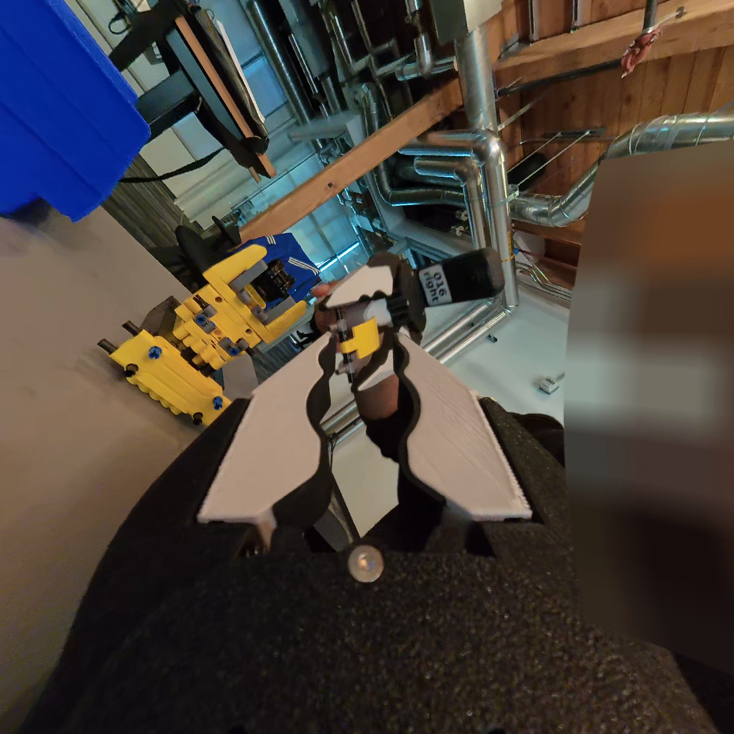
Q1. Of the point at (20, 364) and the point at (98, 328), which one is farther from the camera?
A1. That would be the point at (98, 328).

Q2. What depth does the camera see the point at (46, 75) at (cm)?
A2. 15.3 cm from the camera.

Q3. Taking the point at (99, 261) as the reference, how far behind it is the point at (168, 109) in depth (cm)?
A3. Roughly 85.9 cm.

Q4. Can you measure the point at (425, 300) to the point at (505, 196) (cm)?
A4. Around 254.9 cm.

